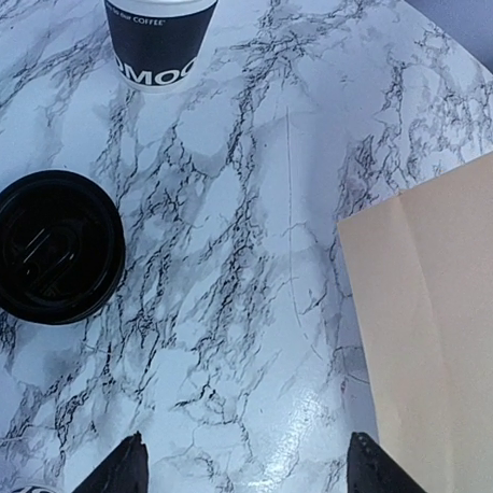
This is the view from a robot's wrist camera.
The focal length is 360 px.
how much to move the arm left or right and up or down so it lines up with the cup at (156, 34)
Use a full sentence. Relative to where the gripper currently aims, the cup at (156, 34) lies 2.3in to the left and 5.5in up.
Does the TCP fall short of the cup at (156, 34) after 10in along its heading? No.
